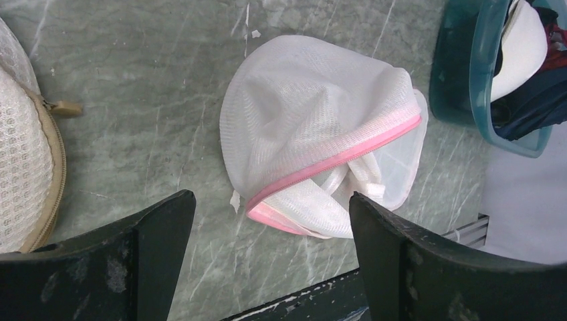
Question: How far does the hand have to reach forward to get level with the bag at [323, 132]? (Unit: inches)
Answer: About 1.3in along the axis.

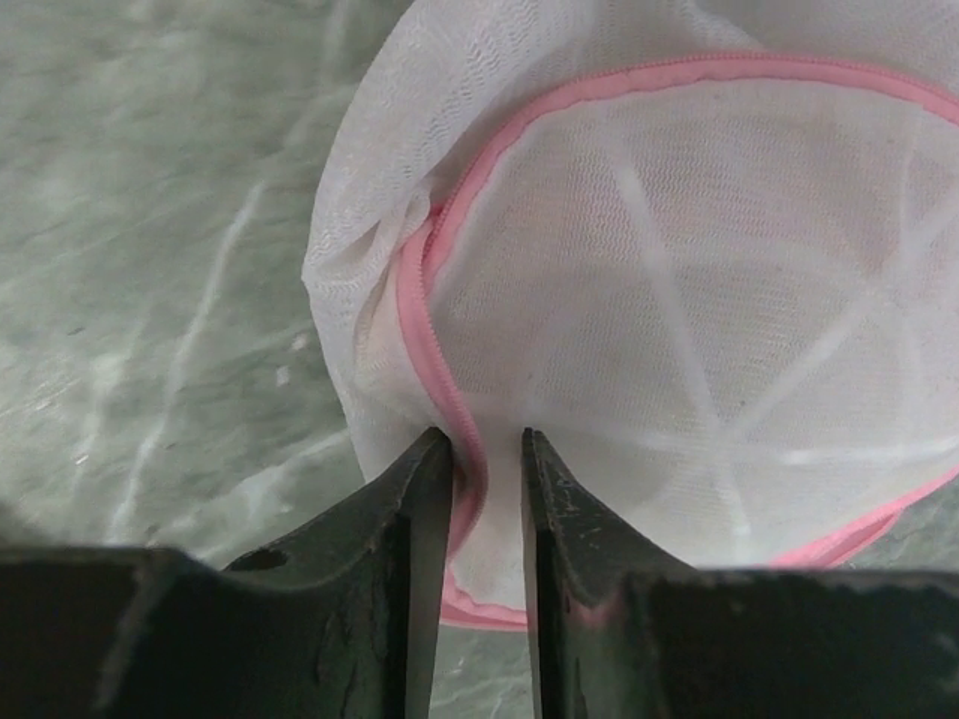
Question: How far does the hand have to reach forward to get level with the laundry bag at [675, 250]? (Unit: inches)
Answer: About 0.5in along the axis.

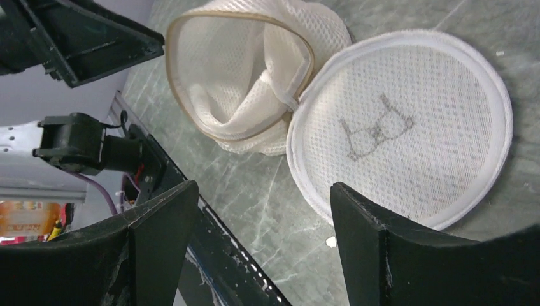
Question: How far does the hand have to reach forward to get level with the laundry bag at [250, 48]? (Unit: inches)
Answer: About 7.9in along the axis.

